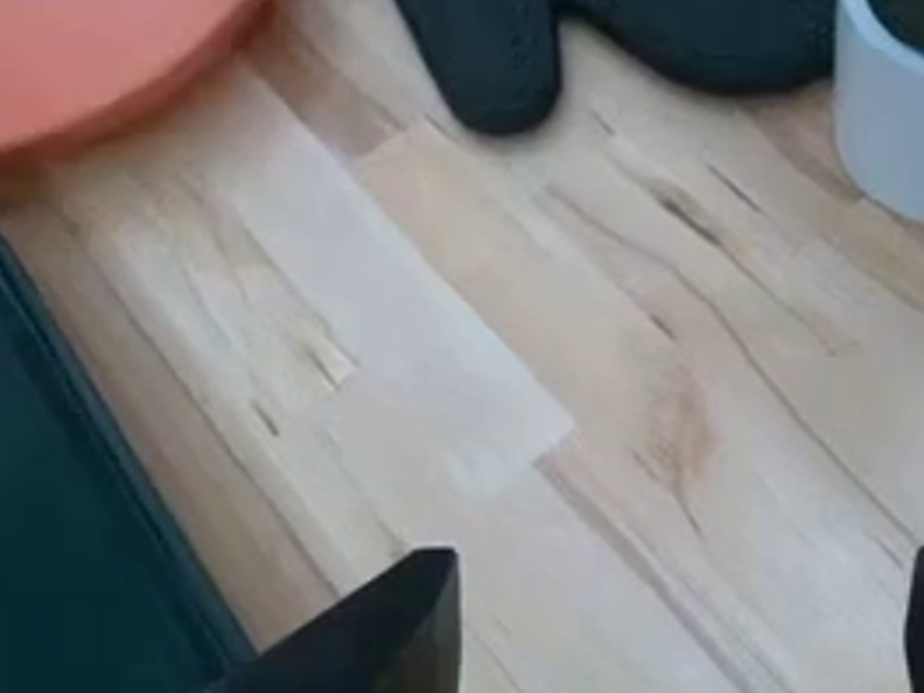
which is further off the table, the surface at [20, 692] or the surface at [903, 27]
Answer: the surface at [903, 27]
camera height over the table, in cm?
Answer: 34.7 centimeters
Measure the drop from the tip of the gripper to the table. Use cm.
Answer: 24.0 centimeters
